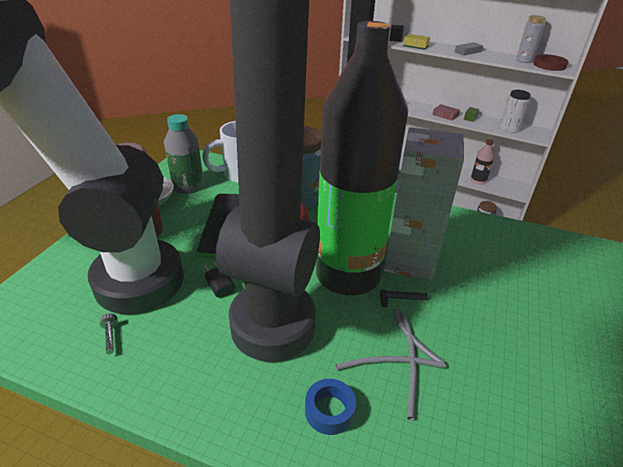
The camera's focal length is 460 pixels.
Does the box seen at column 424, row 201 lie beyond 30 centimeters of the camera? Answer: Yes.
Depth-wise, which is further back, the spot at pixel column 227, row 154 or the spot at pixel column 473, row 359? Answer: The spot at pixel column 227, row 154.
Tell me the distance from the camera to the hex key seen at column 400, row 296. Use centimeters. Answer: 57.2 centimeters.
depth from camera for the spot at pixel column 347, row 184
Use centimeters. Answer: 48.0 centimeters.
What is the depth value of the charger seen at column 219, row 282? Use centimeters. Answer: 56.5 centimeters.
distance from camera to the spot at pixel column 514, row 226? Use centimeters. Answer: 70.4 centimeters.
